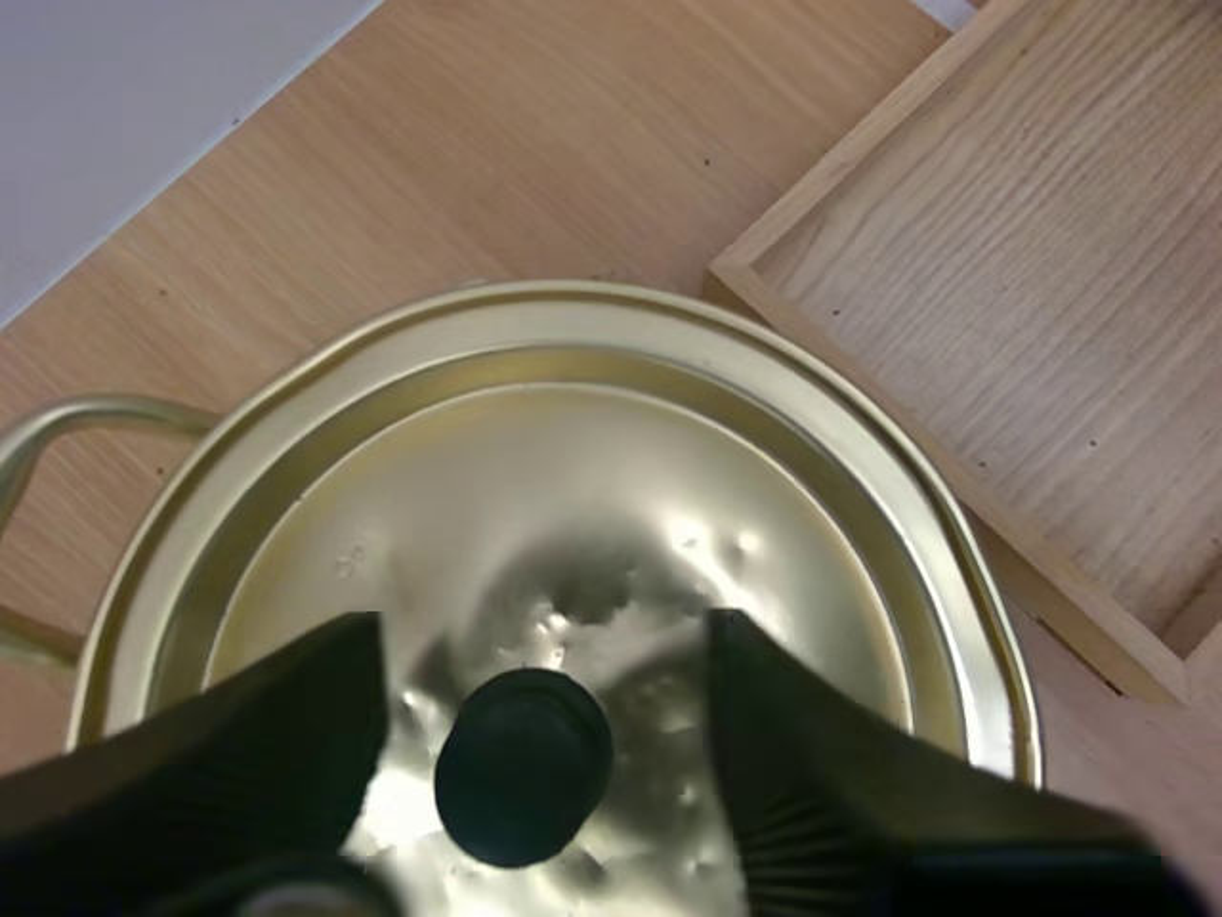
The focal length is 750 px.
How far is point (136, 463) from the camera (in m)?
0.216
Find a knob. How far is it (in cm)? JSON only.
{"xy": [526, 763], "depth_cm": 10.4}
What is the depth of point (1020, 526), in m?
0.184
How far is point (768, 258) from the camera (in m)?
0.208
